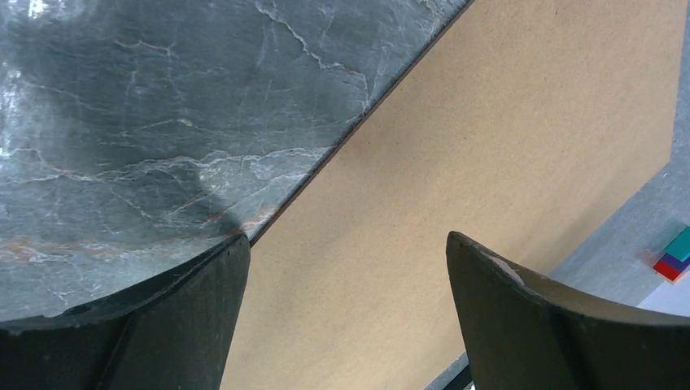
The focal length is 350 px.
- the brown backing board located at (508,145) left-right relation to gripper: right
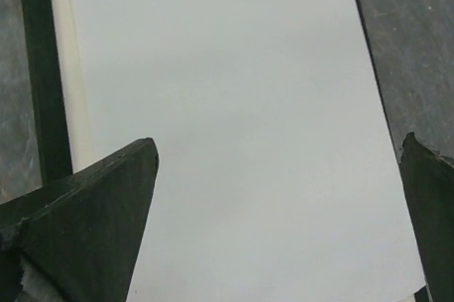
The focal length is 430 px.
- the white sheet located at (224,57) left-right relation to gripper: left
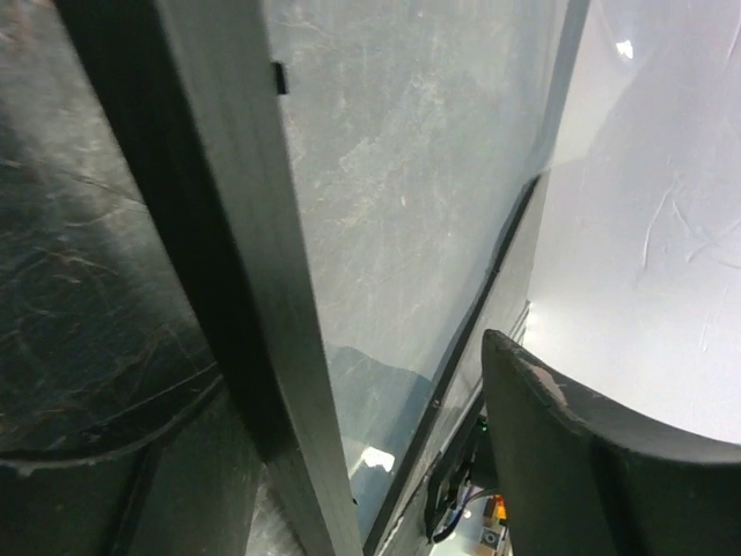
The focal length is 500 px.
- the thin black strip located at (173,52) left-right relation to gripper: left
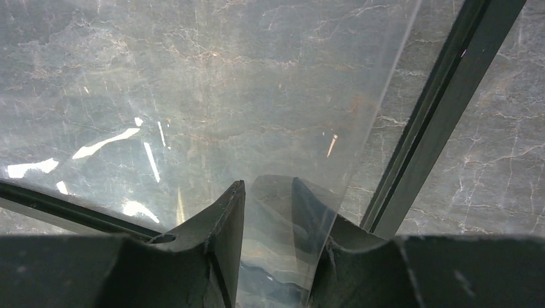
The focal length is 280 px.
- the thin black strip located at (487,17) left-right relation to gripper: right
